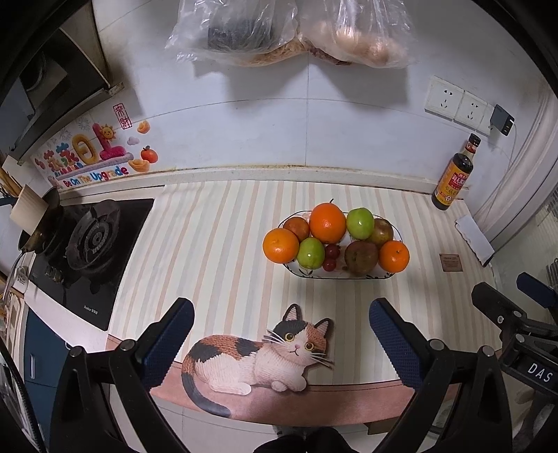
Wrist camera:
**Question:** Tell me how far into the scene the spot at (381, 152) sits, measured from the camera. [inches]
**Answer:** 18.0 inches

**Question:** Give me the range from the camera to the spot at (413, 357). [inches]
**Answer:** 2.5 inches

**Question:** From where the camera sits, does the spot at (237, 180) lie nearer than the spot at (234, 318)? (Y/N)
**Answer:** N

**Question:** Compute the depth difference, the spot at (212, 142) minus the spot at (146, 311). [inches]
**Answer:** 4.0 inches

**Question:** Report the depth value at the spot at (144, 90). [inches]
**Answer:** 13.1 inches

**Question:** Please estimate how far the spot at (237, 180) lies from the spot at (144, 90). [inches]
**Answer:** 14.1 inches

